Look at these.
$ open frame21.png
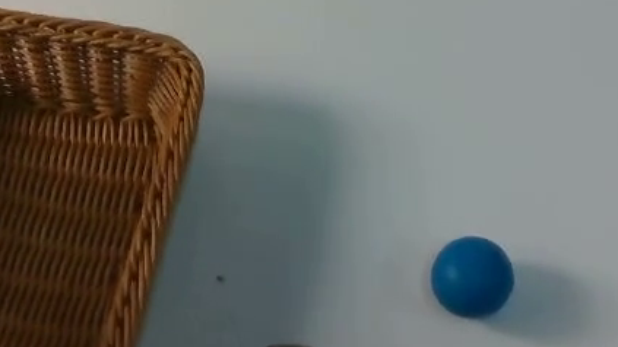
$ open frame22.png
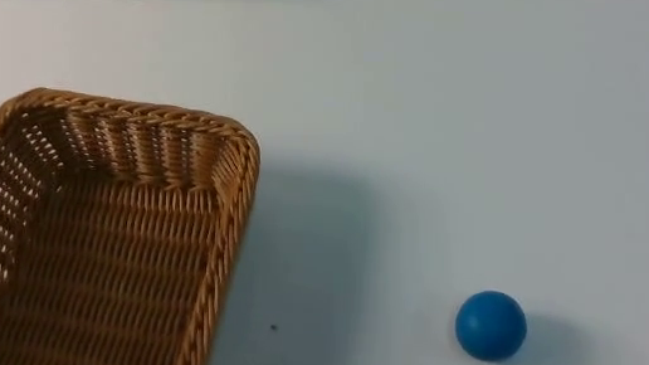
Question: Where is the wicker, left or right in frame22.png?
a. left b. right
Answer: a. left

